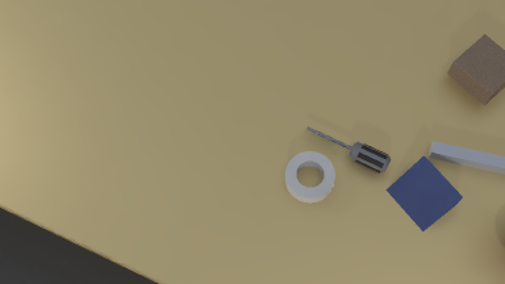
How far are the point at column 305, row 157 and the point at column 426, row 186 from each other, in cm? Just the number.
14.0
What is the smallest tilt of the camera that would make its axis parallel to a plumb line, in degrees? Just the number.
23
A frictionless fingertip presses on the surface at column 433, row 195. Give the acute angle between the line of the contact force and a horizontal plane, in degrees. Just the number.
60
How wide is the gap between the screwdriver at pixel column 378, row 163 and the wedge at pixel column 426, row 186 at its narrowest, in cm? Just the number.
1.6
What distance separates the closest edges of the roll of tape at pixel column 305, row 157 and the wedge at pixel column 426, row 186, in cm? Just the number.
6.1
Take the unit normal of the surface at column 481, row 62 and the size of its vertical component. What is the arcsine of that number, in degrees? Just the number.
90
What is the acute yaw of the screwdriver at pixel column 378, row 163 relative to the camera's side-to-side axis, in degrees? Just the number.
29
